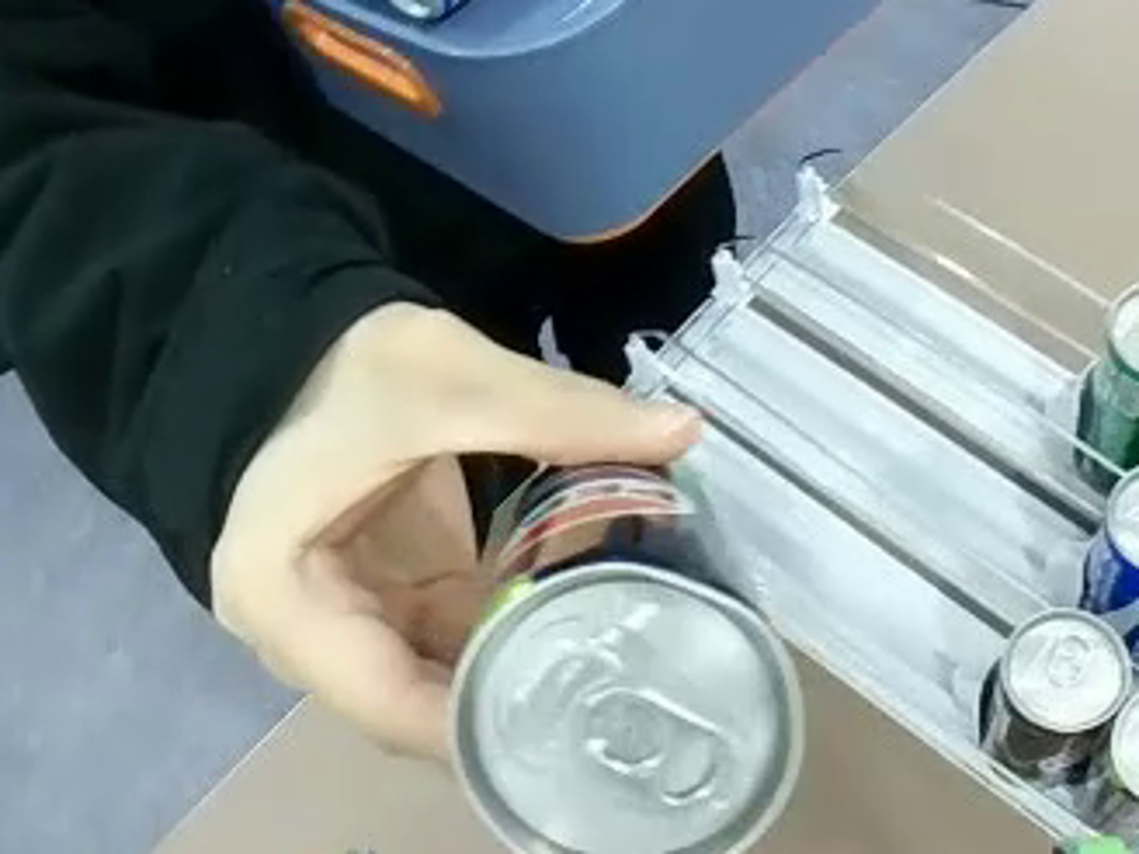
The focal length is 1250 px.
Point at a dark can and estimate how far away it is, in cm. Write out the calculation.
Location: (1057, 682)
Opposite edges: (997, 666), (1109, 722)
Size in pixels = sqrt((1109 - 997)^2 + (722 - 666)^2) = 125 px
Actual size: about 5.0 cm
Distance from the camera = focal length * actual size / size in pixels = 1250 * 5.0 / 125 = 50.0 cm
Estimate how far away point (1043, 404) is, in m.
0.66
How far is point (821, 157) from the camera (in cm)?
194.1
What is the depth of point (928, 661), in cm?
61.2
